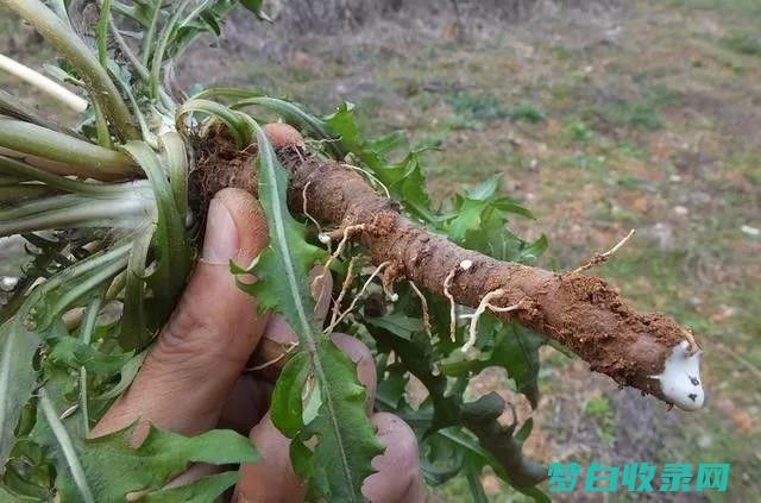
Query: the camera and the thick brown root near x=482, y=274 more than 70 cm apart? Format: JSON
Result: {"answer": false}
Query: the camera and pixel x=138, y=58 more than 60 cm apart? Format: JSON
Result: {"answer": false}
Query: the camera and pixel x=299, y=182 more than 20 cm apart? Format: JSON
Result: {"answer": true}
